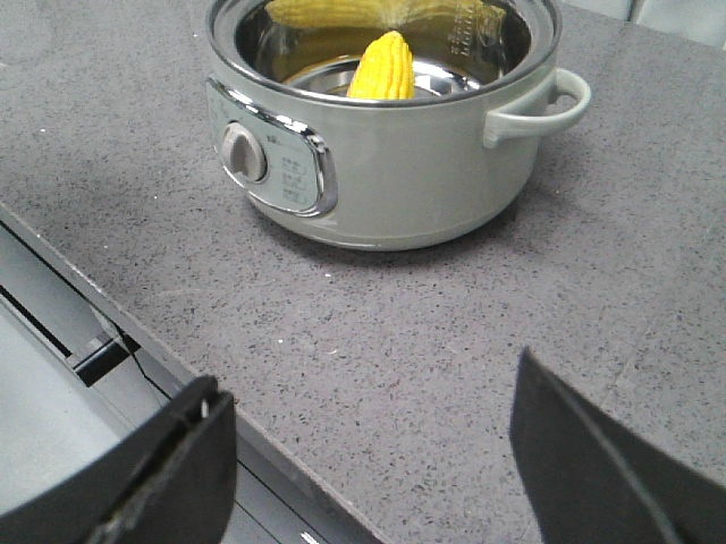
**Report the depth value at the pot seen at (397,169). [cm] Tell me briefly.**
The pot seen at (397,169) appears at a camera distance of 33.4 centimetres.

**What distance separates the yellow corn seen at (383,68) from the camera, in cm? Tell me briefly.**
The yellow corn seen at (383,68) lies at roughly 41.8 centimetres from the camera.

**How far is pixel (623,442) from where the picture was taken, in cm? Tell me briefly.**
The camera sees pixel (623,442) at a depth of 8.2 centimetres.

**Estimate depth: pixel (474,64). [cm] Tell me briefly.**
Pixel (474,64) is at a depth of 45.6 centimetres.

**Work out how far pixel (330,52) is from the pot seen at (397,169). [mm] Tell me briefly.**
Straight-line distance, pixel (330,52) to the pot seen at (397,169): 204 millimetres.

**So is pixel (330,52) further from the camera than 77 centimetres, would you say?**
No.

